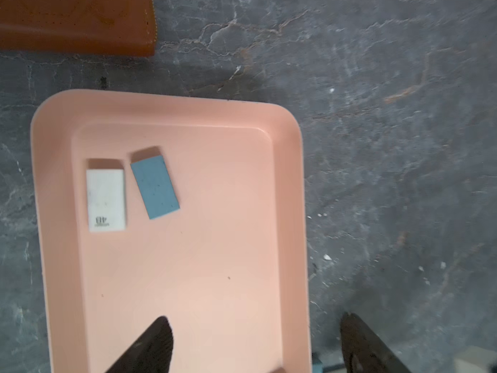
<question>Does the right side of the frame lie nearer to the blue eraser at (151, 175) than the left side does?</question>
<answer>No</answer>
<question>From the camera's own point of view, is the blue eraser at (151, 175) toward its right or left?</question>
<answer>Left</answer>
